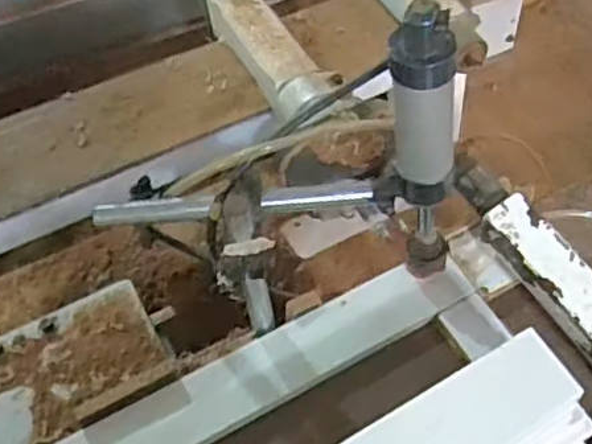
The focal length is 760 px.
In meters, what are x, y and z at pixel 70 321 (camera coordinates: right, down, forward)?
(-0.226, 0.101, 0.822)

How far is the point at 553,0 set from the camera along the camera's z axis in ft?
6.83

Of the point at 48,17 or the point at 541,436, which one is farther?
the point at 48,17

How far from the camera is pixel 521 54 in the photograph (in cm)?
202.2

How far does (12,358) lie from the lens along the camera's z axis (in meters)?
0.80

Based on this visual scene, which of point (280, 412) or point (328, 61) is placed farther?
point (328, 61)

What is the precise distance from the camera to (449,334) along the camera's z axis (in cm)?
69.8

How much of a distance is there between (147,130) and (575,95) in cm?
151.3

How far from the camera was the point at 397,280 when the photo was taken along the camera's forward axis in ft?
2.35

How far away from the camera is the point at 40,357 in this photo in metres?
0.80

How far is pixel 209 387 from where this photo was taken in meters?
0.68

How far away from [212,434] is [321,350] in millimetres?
114

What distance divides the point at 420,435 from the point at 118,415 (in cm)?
27.8

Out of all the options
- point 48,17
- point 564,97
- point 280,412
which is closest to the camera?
point 280,412

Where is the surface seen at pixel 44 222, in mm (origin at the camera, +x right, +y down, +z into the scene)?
(-271, 0, 884)

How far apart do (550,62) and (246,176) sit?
5.423ft

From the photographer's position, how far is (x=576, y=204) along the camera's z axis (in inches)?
30.44

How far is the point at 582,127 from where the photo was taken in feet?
6.77

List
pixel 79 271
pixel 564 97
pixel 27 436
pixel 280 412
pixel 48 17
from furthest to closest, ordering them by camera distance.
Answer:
1. pixel 564 97
2. pixel 48 17
3. pixel 79 271
4. pixel 27 436
5. pixel 280 412

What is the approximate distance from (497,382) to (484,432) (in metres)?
0.04

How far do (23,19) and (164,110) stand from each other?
0.50 metres

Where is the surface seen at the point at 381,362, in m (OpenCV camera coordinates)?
(0.080, 0.131, 0.709)

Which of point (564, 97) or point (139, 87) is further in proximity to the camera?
point (564, 97)
